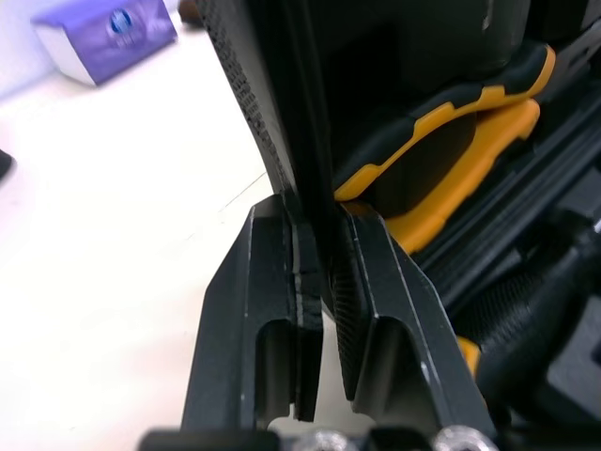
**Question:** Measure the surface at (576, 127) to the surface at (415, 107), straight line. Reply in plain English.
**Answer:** The Euclidean distance from the surface at (576, 127) to the surface at (415, 107) measures 7.5 cm.

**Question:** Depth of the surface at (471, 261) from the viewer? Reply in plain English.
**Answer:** Measured from the camera, the surface at (471, 261) is 10.4 cm away.

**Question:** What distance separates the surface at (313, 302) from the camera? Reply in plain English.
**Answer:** By my estimate, the surface at (313, 302) is 5.9 cm from the camera.

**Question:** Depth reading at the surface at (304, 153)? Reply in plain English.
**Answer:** The surface at (304, 153) appears at a camera distance of 6.5 cm.

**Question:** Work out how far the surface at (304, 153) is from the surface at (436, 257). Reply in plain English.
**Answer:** A straight line from the surface at (304, 153) to the surface at (436, 257) would be 5.9 cm long.

